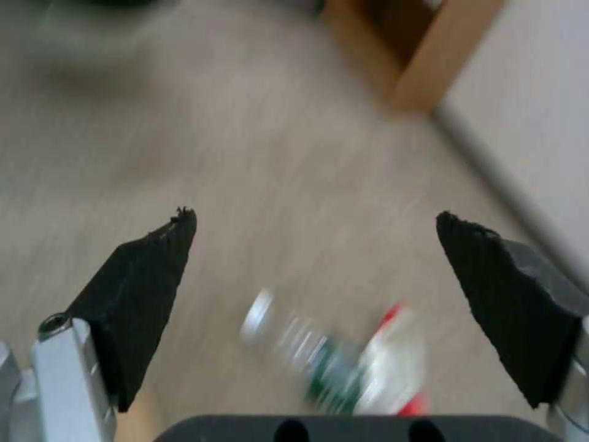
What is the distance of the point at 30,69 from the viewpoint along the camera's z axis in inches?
16.58

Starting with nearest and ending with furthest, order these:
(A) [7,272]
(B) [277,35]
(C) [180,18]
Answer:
1. (A) [7,272]
2. (C) [180,18]
3. (B) [277,35]

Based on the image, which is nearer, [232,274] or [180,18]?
[232,274]

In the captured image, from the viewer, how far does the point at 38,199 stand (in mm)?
334

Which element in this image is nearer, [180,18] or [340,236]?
[340,236]

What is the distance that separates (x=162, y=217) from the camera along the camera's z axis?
1.302ft

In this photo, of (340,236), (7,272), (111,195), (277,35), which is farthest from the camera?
(277,35)

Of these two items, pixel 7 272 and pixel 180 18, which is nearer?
pixel 7 272

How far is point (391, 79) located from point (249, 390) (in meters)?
0.844

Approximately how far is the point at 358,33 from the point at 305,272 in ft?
2.589

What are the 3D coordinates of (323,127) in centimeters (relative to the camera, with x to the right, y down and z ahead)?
(6.8, -17.1, 72.0)

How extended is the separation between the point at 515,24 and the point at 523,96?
6.77 inches

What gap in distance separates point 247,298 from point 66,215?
223 mm

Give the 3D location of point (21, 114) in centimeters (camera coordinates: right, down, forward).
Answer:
(-35.0, -10.3, 37.8)

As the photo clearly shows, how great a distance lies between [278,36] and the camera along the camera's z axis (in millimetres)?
874

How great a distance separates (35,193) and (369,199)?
558 millimetres

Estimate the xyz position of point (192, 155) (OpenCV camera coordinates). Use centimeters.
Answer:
(-16.4, -8.0, 47.8)

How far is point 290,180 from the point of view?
55.9 centimetres

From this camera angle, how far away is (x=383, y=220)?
0.632 m

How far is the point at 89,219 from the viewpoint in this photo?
35.0 cm

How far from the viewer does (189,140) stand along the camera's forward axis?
492 millimetres

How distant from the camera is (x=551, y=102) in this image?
2.922 feet

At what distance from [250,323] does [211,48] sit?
507 millimetres
